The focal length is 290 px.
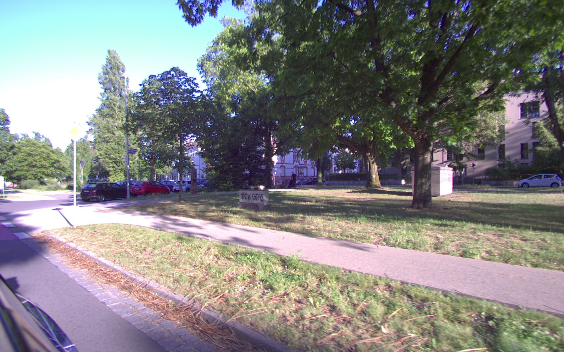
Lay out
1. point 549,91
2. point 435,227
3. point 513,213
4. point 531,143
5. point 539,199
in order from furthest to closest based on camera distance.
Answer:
point 531,143 > point 549,91 > point 539,199 > point 513,213 > point 435,227

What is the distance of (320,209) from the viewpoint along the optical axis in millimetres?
10243

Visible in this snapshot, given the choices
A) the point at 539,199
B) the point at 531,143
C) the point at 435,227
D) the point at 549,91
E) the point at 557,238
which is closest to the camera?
the point at 557,238

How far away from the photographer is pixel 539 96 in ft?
59.0

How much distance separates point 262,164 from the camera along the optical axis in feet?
95.0

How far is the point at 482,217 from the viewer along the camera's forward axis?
26.0ft

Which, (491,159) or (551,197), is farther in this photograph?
(491,159)

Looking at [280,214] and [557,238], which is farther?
[280,214]

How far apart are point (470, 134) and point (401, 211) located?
9.39 feet

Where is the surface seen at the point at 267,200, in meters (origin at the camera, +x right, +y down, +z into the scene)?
(-0.39, 0.91, 10.85)

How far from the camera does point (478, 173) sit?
4324 cm

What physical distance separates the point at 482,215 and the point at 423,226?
2961mm

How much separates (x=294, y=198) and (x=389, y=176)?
3417 centimetres

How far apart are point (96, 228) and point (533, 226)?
1104 cm

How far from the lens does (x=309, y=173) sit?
76.7 metres

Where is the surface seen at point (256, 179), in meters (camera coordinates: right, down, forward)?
(-2.05, 0.46, 27.97)

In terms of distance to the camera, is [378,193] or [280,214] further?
[378,193]

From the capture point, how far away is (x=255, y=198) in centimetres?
1099

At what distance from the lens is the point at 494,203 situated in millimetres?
11497

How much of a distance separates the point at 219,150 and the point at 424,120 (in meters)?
22.6

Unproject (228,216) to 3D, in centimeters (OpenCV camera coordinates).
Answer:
(-159, 131, 948)

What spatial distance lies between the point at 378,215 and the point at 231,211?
16.2 feet

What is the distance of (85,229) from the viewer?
8.37 metres
